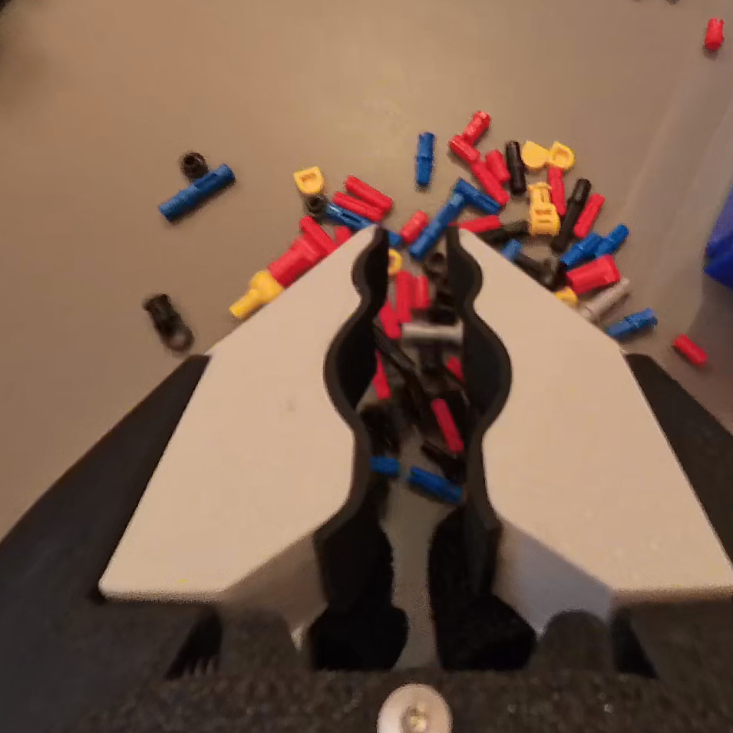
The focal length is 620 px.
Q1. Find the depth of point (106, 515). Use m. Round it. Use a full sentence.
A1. The distance between the lens and point (106, 515) is 0.08 metres.

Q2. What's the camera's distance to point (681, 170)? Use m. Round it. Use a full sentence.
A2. Point (681, 170) appears at a camera distance of 0.18 metres.

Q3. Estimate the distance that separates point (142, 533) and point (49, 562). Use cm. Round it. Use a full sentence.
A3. The real-world distance between point (142, 533) and point (49, 562) is approximately 1 centimetre.

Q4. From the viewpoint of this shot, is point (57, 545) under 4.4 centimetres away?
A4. no

